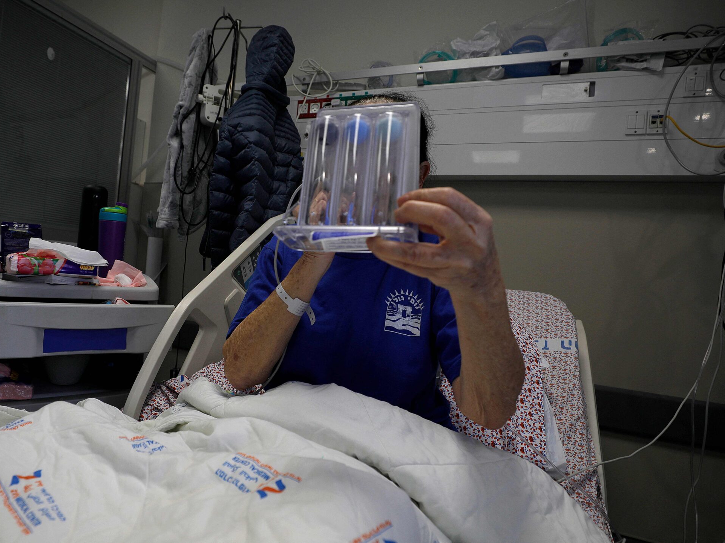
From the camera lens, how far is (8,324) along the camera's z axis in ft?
3.82

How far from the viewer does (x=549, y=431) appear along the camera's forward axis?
115 centimetres

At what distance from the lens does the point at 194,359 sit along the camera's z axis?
1.45 meters

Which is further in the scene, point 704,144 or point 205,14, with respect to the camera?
point 205,14

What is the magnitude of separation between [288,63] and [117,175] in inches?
46.9

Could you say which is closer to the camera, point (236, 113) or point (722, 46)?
point (722, 46)

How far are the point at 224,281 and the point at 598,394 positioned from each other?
1.50 m

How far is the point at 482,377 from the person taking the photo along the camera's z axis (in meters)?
0.72

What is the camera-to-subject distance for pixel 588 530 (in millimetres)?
748

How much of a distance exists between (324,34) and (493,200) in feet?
4.18

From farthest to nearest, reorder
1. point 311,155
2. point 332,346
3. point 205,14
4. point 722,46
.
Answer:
point 205,14 > point 722,46 > point 332,346 > point 311,155

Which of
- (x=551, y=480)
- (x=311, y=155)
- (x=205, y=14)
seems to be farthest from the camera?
(x=205, y=14)

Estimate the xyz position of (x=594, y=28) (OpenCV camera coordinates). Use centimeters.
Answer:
(96, -101, 196)

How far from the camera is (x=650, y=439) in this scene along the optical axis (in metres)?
1.81

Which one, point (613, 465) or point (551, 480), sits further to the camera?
point (613, 465)

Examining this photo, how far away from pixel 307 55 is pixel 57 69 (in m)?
1.21

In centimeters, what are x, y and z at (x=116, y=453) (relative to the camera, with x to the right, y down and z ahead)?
(-32, 24, 61)

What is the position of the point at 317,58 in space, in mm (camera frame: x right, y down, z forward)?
(-240, -1129, 2485)

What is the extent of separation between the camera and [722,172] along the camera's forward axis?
5.38ft

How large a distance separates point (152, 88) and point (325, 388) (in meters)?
2.65

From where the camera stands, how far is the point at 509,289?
73.1 inches

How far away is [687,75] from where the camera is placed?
5.58ft

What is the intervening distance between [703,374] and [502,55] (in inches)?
57.4
